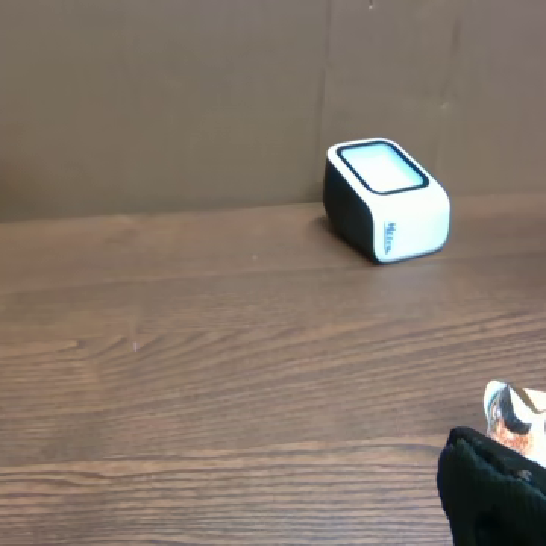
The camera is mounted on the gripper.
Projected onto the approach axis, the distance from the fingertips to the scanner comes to 15.0 inches.
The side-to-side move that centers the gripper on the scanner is 7.0 inches to the right.
